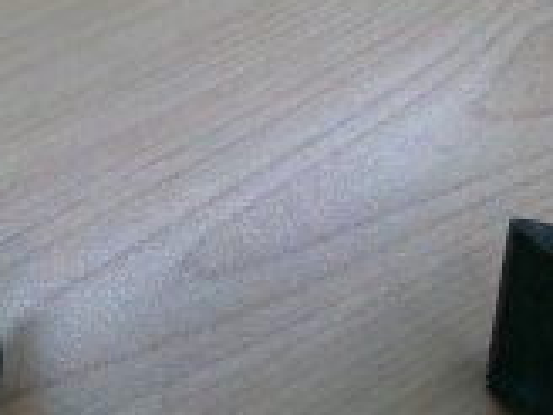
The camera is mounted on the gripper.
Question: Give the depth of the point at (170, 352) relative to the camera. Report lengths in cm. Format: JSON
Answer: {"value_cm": 10.6}

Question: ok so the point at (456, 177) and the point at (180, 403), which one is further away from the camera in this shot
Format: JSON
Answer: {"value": "point at (456, 177)"}

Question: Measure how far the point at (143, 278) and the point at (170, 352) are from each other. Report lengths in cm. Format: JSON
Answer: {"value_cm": 1.3}

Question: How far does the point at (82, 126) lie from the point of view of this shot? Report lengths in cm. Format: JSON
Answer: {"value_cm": 12.4}

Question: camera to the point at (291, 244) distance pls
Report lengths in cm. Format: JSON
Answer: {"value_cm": 11.7}

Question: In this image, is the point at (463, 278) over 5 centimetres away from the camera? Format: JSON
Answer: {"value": true}

